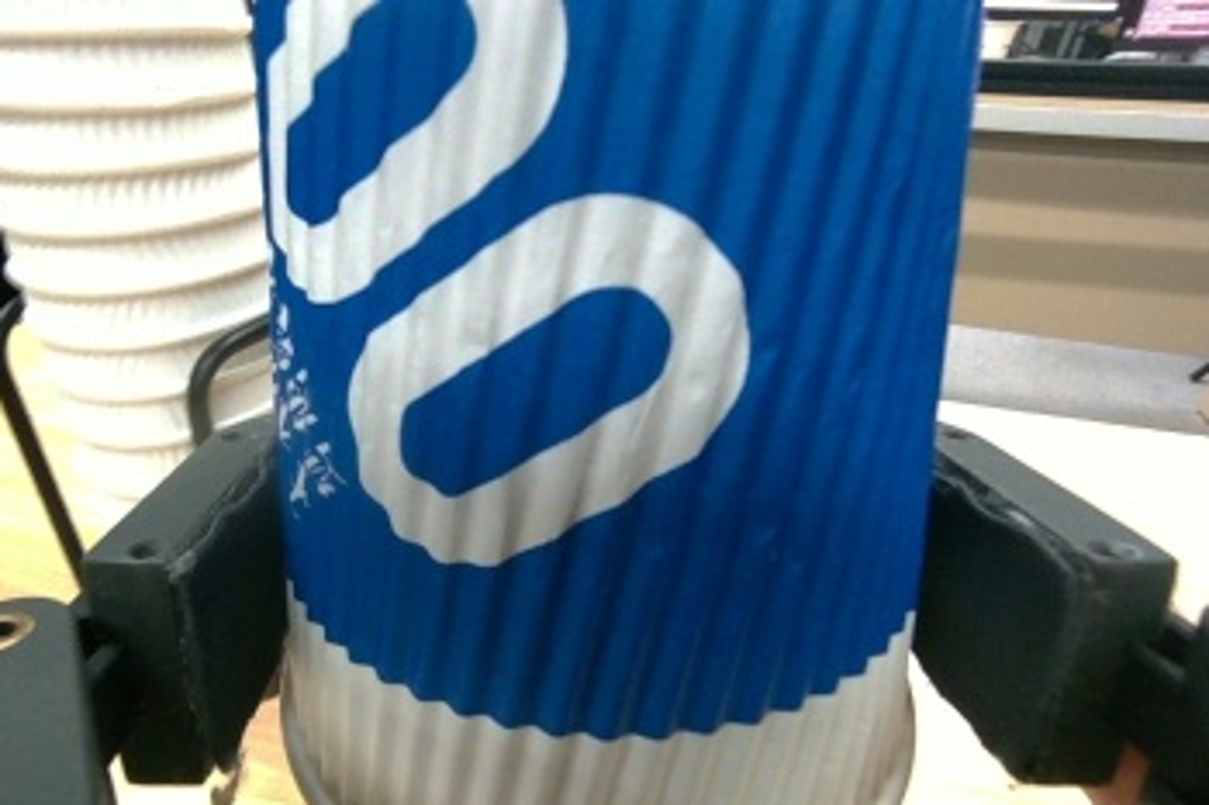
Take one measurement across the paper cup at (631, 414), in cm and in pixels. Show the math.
Actual span ≈ 5.8 cm
Opposite edges: (278, 414), (934, 414)
Span in the image = 934 - 278 = 656 px
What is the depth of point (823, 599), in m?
0.06
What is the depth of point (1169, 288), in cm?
126.5
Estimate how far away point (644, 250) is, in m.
0.05
